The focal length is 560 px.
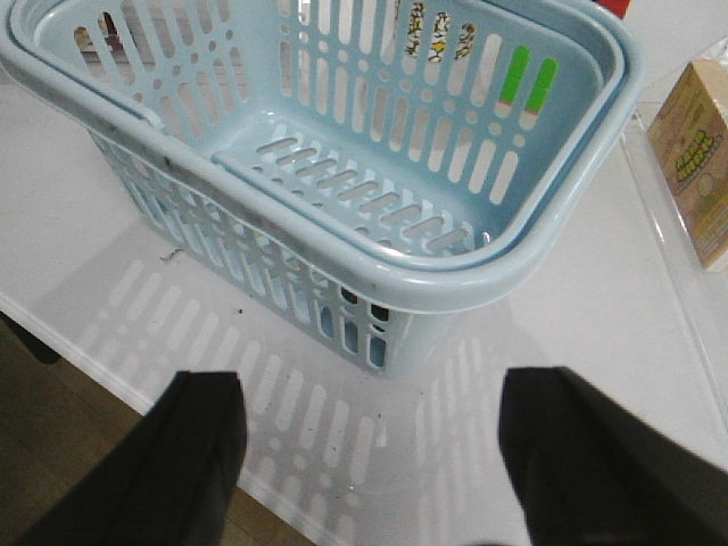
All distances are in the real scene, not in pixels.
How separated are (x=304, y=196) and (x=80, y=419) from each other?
96.1 centimetres

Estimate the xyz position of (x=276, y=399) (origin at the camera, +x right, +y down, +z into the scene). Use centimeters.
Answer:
(-5.6, 9.4, 37.8)

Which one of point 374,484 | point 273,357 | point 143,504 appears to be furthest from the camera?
point 273,357

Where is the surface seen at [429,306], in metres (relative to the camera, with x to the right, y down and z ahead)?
(0.027, 0.019, 0.221)

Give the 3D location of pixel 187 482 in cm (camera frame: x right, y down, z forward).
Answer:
(-2.4, 3.1, 7.9)

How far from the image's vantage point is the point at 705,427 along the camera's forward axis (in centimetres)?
38.1

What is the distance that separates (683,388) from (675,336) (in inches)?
1.62

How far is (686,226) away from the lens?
0.46m

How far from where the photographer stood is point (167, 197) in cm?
34.9

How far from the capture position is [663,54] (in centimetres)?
60.4

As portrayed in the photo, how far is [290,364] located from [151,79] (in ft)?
0.73

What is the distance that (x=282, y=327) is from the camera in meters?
0.41

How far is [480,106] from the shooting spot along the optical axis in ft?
1.28

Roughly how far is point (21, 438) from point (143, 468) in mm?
1285

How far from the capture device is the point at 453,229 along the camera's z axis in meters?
0.46

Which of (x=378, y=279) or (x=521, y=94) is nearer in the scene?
(x=378, y=279)

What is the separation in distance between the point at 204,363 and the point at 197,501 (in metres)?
0.33

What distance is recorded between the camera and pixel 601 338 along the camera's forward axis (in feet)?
1.36

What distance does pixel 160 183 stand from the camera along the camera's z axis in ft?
1.10

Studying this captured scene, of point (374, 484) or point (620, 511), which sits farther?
point (374, 484)

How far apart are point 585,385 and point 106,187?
1.498ft

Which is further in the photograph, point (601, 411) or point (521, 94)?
point (521, 94)

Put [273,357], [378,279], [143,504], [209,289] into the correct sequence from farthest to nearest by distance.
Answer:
[209,289], [273,357], [378,279], [143,504]
